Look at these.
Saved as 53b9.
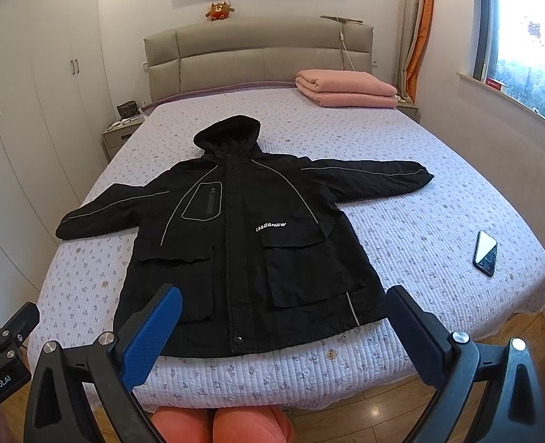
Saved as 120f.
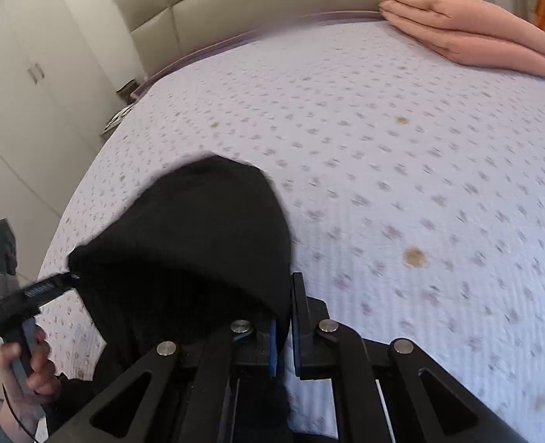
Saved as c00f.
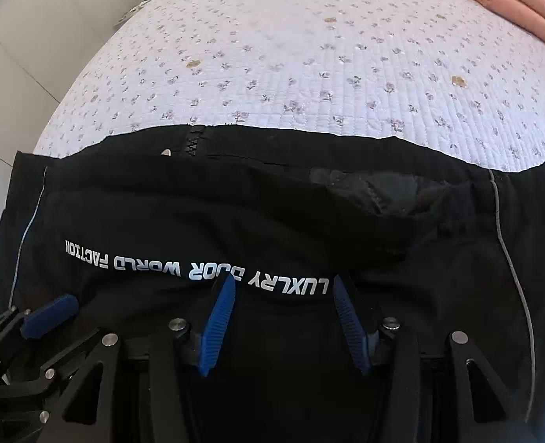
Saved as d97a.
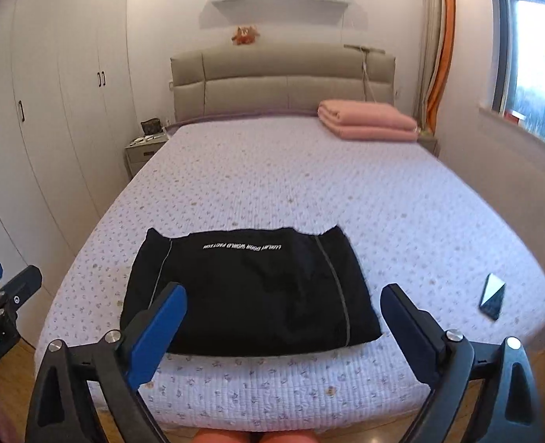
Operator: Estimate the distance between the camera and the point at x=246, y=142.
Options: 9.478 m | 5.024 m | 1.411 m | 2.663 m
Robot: 1.411 m
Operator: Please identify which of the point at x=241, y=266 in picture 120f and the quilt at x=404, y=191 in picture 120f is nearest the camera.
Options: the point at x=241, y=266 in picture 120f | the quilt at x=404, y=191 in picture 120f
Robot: the point at x=241, y=266 in picture 120f
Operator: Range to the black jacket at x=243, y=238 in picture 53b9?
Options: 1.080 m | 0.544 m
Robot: 0.544 m
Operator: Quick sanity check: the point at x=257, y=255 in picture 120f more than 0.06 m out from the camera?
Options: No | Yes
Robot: Yes
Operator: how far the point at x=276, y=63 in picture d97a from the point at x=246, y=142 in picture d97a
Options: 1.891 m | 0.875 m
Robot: 0.875 m
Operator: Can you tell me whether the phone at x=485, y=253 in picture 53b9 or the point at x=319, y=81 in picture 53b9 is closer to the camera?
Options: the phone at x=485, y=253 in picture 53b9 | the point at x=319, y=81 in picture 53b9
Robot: the phone at x=485, y=253 in picture 53b9
